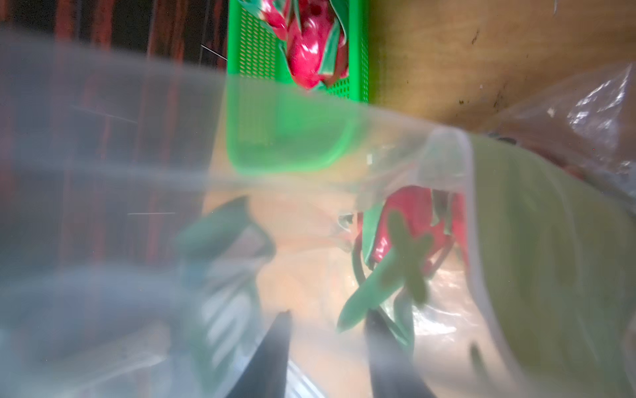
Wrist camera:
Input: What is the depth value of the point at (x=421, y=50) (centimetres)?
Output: Approximately 29.0 cm.
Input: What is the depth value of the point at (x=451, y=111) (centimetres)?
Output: Approximately 26.6 cm.
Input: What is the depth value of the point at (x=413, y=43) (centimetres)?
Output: Approximately 29.6 cm.
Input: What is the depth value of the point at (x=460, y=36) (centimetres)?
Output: Approximately 26.3 cm.
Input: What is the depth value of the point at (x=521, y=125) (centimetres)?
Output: Approximately 22.8 cm.
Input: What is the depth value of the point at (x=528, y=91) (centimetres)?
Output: Approximately 22.5 cm.
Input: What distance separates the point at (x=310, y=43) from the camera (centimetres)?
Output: Close to 28.3 cm.
